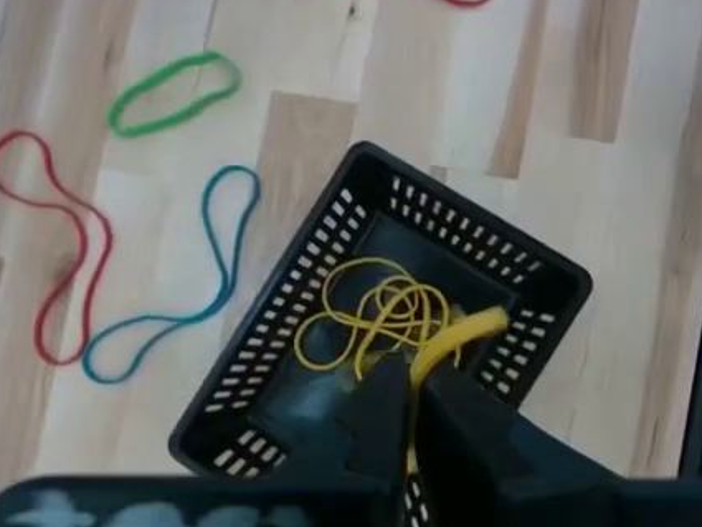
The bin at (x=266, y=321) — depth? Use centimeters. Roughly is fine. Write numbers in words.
twenty-three centimetres
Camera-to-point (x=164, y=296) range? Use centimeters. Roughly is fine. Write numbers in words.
twenty-eight centimetres
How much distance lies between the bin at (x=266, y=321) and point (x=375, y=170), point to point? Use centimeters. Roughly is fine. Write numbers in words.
eight centimetres
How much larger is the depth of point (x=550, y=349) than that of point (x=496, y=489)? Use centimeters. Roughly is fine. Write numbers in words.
fifteen centimetres
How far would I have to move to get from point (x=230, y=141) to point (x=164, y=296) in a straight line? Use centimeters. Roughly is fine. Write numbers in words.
nine centimetres
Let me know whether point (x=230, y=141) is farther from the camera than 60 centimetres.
no
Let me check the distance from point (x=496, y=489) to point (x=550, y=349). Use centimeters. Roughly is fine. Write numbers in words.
sixteen centimetres
